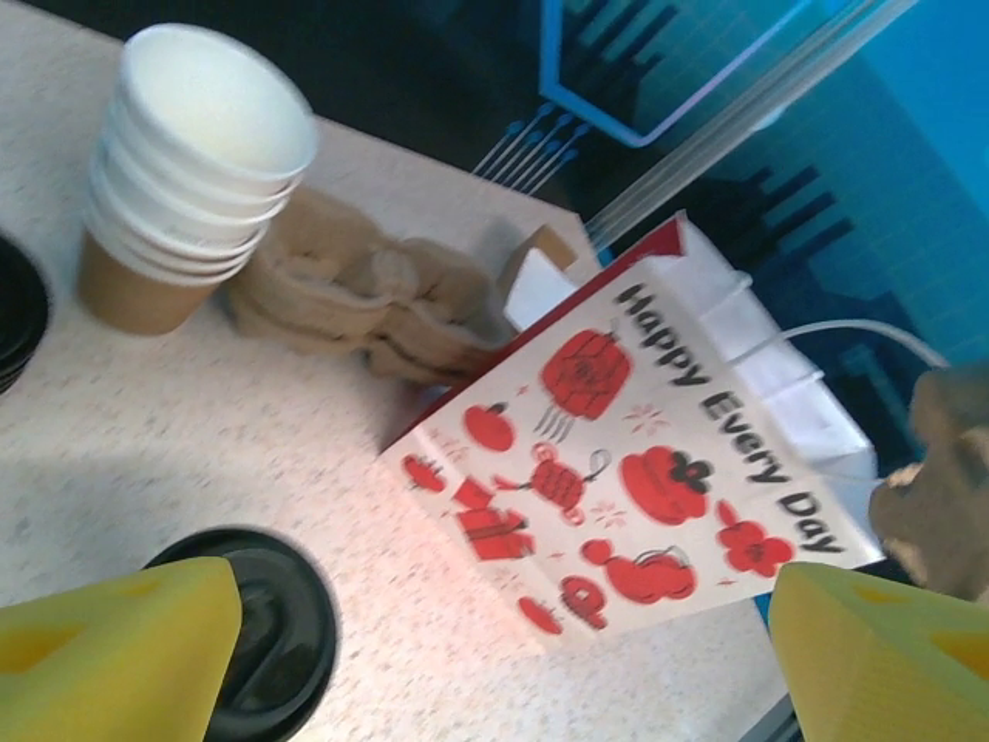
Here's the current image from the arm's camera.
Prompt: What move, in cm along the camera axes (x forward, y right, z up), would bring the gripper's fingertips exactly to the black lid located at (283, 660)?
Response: [14.1, -8.4, -7.9]

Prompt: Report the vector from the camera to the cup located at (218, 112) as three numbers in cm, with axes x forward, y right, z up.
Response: [29.0, -13.4, 12.5]

